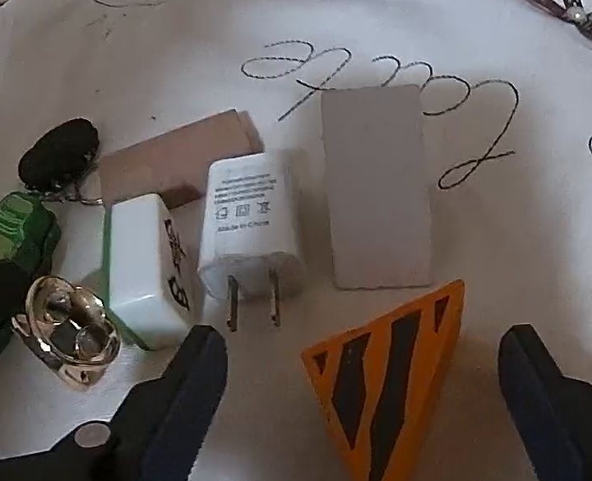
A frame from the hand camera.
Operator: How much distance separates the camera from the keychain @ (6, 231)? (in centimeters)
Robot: 17.2 cm.
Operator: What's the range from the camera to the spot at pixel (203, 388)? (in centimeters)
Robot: 10.3 cm.
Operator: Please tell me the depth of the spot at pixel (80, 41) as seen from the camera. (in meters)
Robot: 0.293 m.
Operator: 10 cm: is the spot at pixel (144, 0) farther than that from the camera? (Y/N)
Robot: Y.
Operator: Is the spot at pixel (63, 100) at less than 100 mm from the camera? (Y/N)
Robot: N.
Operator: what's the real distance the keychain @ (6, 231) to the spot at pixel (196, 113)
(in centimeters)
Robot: 9.6 cm.
